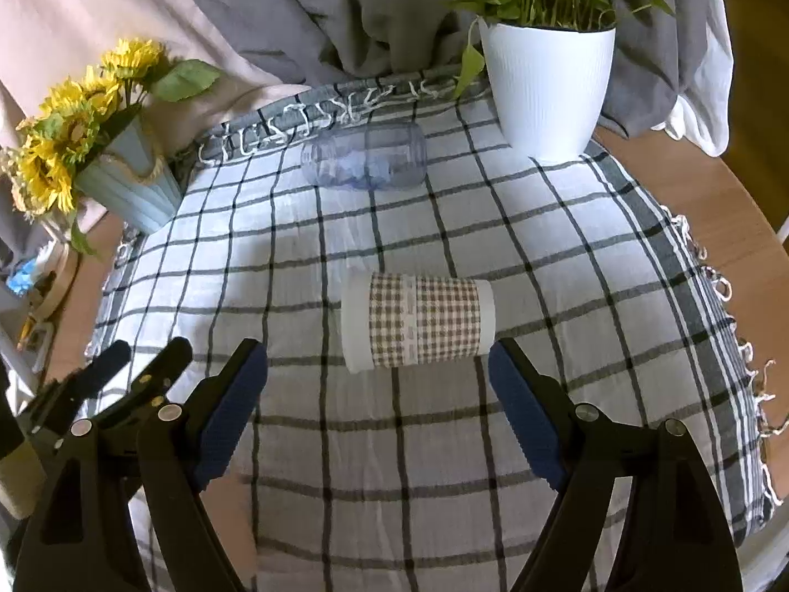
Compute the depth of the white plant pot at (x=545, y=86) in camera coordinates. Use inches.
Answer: 10.0
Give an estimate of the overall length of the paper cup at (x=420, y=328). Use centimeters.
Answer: 9.5
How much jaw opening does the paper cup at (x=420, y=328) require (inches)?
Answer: 2.3
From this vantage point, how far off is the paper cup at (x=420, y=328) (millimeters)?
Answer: 197
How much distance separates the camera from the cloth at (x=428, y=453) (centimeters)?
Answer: 19.5
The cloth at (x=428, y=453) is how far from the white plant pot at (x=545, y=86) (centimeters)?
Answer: 31.0
